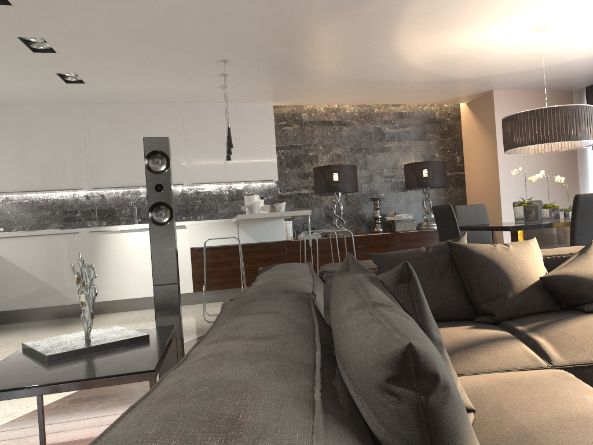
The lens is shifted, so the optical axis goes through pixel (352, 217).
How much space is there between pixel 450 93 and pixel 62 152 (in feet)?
16.2

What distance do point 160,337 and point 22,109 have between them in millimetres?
5686

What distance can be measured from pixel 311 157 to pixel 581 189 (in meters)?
3.88

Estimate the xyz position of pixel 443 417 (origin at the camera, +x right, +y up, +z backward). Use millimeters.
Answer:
(132, -290, -740)

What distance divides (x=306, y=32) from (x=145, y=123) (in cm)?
297

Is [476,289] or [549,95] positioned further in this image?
[549,95]

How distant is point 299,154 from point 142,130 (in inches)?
80.7

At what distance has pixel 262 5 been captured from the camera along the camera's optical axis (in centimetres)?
373

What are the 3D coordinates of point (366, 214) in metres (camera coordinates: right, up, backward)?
(0.20, 0.05, -7.36)

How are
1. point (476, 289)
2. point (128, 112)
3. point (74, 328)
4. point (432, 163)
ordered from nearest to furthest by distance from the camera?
point (476, 289), point (74, 328), point (128, 112), point (432, 163)

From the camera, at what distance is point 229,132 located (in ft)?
16.0

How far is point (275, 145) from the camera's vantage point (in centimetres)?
706

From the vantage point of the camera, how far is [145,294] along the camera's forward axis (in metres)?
5.94

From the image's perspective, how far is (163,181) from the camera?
2006 mm

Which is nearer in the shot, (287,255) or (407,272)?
(407,272)

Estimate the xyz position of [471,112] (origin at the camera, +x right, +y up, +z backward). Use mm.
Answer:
(1742, 1538, -7443)

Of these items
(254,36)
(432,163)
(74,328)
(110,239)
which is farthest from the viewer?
(432,163)

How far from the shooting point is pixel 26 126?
5979 mm

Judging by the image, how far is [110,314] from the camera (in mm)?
5759

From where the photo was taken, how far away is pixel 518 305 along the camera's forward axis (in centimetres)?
212

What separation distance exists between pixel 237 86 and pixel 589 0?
12.0 feet

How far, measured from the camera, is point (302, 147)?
23.5ft

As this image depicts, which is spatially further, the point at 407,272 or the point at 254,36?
the point at 254,36
